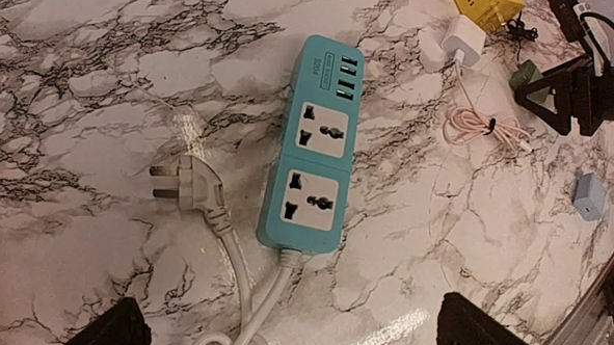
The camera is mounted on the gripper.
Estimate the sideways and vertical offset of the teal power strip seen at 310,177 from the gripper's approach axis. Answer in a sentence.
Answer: It's 1.3 centimeters right and 2.8 centimeters down in the gripper's frame.
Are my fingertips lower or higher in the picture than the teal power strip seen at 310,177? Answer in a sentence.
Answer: In the picture, the fingertips appear lower than the teal power strip seen at 310,177.
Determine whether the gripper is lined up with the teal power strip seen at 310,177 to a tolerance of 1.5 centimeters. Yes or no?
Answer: no
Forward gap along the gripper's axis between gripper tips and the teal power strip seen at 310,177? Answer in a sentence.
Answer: In the pointing direction, the distance still to close between the jaws and the teal power strip seen at 310,177 is 13.0 centimeters.
